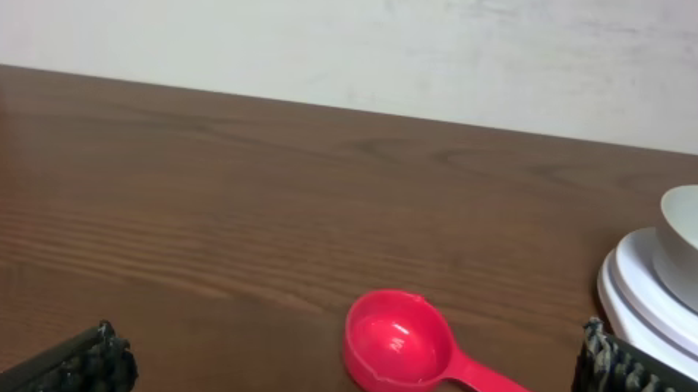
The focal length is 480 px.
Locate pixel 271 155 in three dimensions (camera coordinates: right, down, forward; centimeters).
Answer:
(-8.1, -4.2, 50.2)

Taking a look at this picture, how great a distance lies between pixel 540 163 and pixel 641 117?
0.546 feet

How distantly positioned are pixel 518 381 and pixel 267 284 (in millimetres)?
179

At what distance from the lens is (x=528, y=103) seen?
0.592 meters

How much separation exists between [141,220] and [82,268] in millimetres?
64

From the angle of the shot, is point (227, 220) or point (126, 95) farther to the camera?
point (126, 95)

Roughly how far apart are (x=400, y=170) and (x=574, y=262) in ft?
0.622

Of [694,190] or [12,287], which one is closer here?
[12,287]

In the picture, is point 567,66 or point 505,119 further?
point 505,119

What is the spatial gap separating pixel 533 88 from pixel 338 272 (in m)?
0.377

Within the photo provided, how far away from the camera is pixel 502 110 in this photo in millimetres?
602

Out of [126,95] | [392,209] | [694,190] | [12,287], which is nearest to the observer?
[12,287]

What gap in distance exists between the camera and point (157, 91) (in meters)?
0.618

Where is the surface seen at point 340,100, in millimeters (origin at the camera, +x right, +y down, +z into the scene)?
(-11, -125, 619)

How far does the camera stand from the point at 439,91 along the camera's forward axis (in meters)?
0.597

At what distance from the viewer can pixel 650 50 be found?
0.544m

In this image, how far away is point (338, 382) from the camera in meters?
0.281

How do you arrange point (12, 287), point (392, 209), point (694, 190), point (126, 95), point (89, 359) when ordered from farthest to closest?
1. point (126, 95)
2. point (392, 209)
3. point (694, 190)
4. point (12, 287)
5. point (89, 359)

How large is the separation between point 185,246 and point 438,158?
28.8 centimetres

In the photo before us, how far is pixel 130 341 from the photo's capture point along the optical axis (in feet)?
0.960

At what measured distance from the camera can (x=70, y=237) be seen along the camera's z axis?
36.6 cm

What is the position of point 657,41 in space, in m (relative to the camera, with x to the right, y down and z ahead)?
(0.357, -0.179, 0.537)

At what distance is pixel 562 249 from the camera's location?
1.335ft
